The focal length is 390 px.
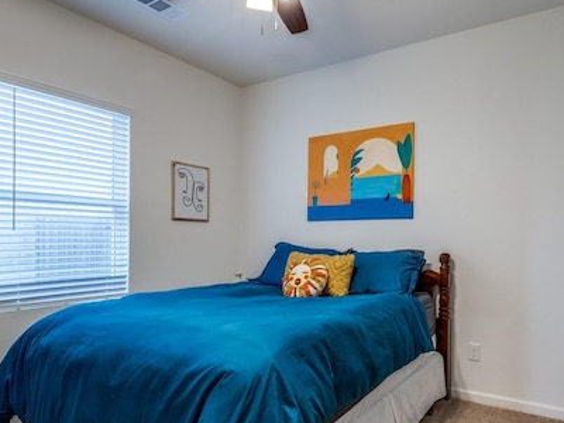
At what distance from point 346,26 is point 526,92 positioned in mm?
1308

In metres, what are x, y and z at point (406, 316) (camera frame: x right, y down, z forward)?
(0.73, 0.61, 2.15)

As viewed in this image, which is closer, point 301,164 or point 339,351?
point 339,351

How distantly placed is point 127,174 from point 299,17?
178 centimetres

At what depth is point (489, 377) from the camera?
246cm

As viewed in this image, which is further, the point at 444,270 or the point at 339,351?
the point at 444,270

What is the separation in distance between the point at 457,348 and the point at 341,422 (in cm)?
146

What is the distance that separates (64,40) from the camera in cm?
293

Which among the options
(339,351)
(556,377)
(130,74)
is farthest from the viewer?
(130,74)

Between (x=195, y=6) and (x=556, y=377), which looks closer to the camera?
(x=556, y=377)

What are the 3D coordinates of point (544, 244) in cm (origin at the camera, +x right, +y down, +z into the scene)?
(170, 21, 231)

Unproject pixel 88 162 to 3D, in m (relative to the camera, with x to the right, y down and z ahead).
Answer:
(-1.33, -0.33, 3.02)

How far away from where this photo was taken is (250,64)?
3.57m

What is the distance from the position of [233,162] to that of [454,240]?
2273 mm

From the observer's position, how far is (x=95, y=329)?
1756 millimetres

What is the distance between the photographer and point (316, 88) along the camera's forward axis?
354 centimetres

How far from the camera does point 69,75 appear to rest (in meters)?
2.94

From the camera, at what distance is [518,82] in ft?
8.22

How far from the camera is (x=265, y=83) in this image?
3.95 m

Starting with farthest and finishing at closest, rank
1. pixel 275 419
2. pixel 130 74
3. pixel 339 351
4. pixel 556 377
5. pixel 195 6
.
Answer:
1. pixel 130 74
2. pixel 195 6
3. pixel 556 377
4. pixel 339 351
5. pixel 275 419

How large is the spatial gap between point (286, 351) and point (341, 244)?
1.96m

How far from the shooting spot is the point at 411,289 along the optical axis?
2.47m

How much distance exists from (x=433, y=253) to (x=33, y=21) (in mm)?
3032
